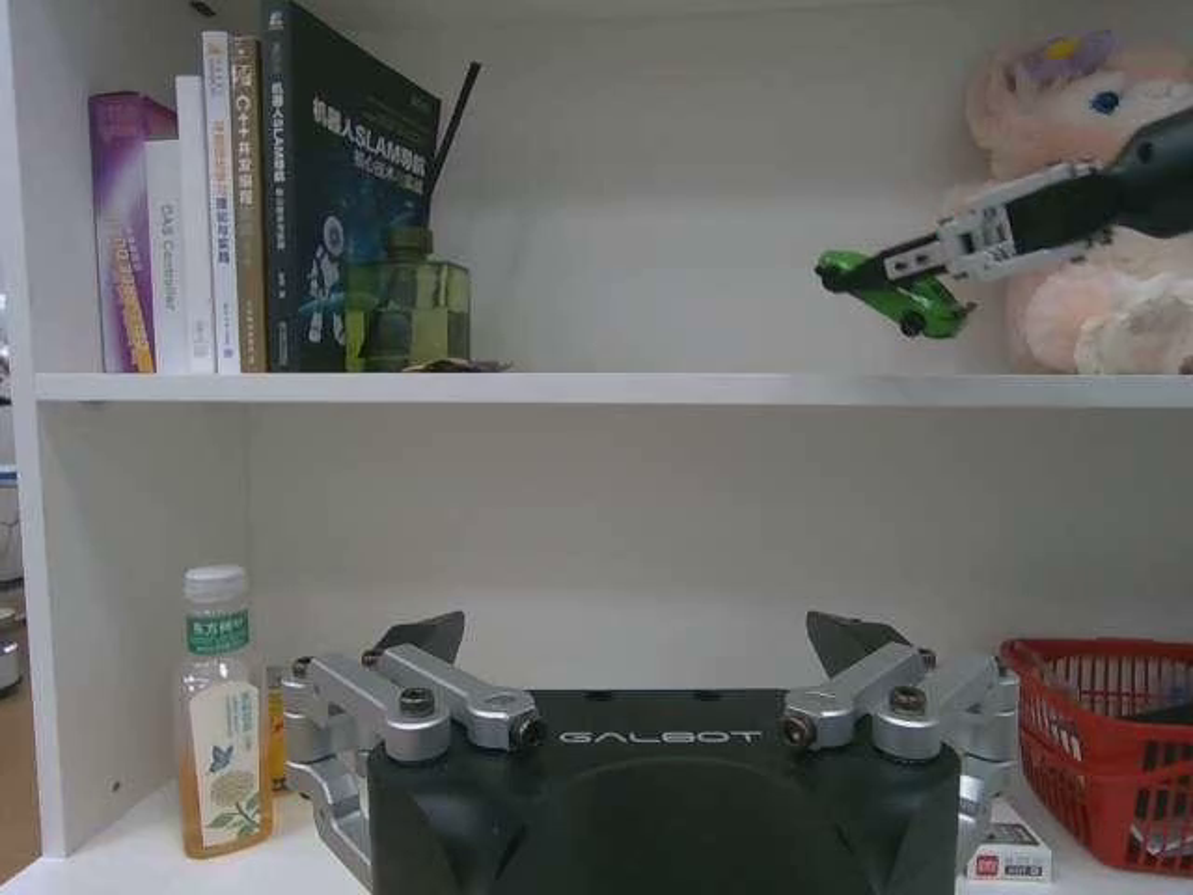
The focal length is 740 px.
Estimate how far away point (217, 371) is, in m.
0.531
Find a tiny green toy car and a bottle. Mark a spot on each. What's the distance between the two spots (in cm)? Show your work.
Tiny green toy car: at (925, 308), depth ≈ 34.0 cm
Bottle: at (226, 793), depth ≈ 52.4 cm
Offset in the image plane ≈ 52.2 cm
Depth offset = 52.4 − 34.0 = 18.4 cm
Total distance = √(offset in the image plane² + depth offset²) = √(52.2² + 18.4²) = 55.3 cm
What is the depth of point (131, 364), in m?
0.547
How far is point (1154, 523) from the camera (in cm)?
64.5
